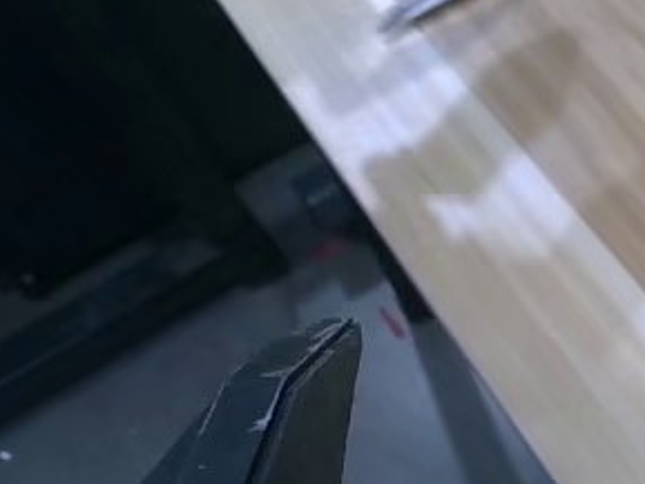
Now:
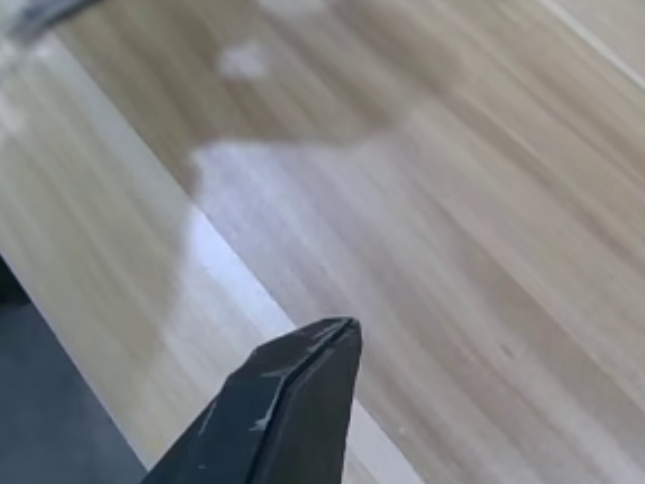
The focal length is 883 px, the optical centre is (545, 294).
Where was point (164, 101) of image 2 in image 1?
[536, 109]
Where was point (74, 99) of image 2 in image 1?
[450, 103]
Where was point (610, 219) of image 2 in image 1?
out of view
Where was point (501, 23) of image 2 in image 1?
out of view
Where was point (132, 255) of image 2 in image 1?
[519, 260]
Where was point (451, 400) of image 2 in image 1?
out of view
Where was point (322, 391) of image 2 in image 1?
on the gripper
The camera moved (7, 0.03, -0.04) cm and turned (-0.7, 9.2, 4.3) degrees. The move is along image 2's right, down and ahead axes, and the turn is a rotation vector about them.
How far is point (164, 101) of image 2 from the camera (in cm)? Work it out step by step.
Match in image 1: (536, 109)
Lens distortion: small
Corrected for the turn = (536, 109) rotated by (0.7, -9.2, -4.3) degrees = (378, 101)
Parallax in x = 378 - 164 = 214 px
Pixels from centre = 378 - 545 = -167 px
Depth = (focal length * move right - pixels from centre * move ahead) / parallax = (883 * 7 - (-167) * (-0.04)) / 214 = (6181 - 6.68) / 214 = 6174.32 / 214 = 28.9 cm
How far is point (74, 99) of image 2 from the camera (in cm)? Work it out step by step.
Match in image 1: (450, 103)
Lens distortion: small
Corrected for the turn = (450, 103) rotated by (0.7, -9.2, -4.3) degrees = (287, 99)
Parallax in x = 287 - 74 = 213 px
Pixels from centre = 287 - 545 = -258 px
Depth = (focal length * move right - pixels from centre * move ahead) / parallax = (883 * 7 - (-258) * (-0.04)) / 213 = (6181 - 10.32) / 213 = 6170.68 / 213 = 29.0 cm
